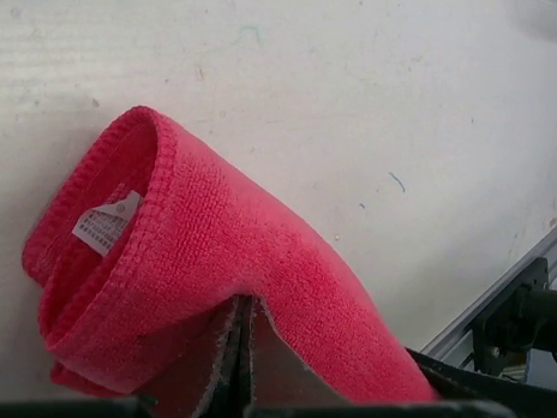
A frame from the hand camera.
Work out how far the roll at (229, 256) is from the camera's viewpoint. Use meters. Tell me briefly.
The distance between the lens and the roll at (229, 256) is 0.135 m.
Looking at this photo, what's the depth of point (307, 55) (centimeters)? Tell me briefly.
Point (307, 55) lies at roughly 24.7 cm from the camera.
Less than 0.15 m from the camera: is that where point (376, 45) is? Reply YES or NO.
NO
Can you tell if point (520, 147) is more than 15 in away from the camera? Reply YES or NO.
YES
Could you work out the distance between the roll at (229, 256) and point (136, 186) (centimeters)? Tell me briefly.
The straight-line distance between the roll at (229, 256) and point (136, 186) is 4.1 cm.
